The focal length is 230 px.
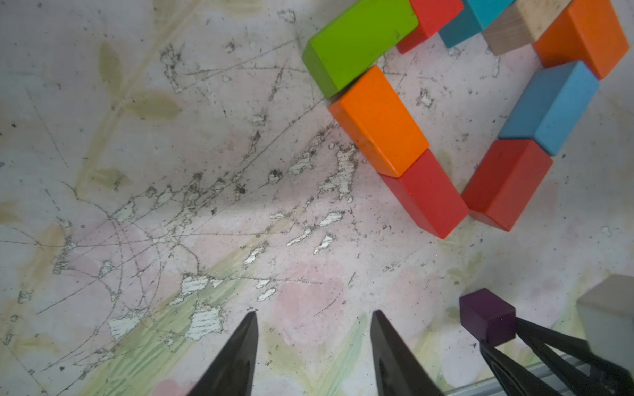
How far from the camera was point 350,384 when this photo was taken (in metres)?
0.214

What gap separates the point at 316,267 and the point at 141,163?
135 mm

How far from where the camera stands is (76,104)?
0.132 metres

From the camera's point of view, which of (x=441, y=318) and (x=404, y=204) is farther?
(x=441, y=318)

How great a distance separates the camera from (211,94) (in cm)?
14.5

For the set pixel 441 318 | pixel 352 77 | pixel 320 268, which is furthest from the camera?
pixel 441 318

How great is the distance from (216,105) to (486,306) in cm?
26.1

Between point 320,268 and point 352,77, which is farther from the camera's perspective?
point 320,268

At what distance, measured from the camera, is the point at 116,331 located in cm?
16.2

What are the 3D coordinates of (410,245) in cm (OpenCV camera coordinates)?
(7.9, 3.7, 19.9)

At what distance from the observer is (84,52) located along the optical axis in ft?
0.420

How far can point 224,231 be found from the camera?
0.164 meters

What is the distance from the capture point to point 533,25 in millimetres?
149

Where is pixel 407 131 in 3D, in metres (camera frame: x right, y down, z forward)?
(0.056, -0.039, 0.146)

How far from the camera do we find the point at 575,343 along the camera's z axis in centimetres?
16.6

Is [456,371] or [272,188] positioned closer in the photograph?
[272,188]

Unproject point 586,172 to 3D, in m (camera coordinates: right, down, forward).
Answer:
(0.256, -0.023, 0.224)

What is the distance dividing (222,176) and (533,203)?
10.70 inches

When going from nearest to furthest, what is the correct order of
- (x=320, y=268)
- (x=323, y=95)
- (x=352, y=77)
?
(x=352, y=77)
(x=323, y=95)
(x=320, y=268)

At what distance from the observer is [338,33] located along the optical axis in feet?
0.416

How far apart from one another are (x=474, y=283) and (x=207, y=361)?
0.783 ft

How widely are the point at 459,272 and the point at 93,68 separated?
0.301m

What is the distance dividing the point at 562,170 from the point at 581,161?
22 mm
